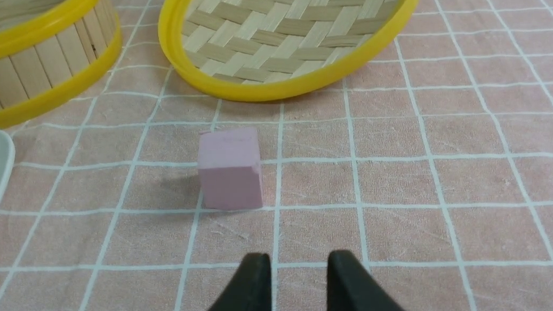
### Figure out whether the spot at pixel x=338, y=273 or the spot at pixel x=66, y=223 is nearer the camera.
the spot at pixel x=338, y=273

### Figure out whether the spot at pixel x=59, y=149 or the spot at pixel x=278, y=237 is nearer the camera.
the spot at pixel x=278, y=237

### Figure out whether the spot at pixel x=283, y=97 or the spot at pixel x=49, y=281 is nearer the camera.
the spot at pixel x=49, y=281

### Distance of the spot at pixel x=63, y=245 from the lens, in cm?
27.9 centimetres

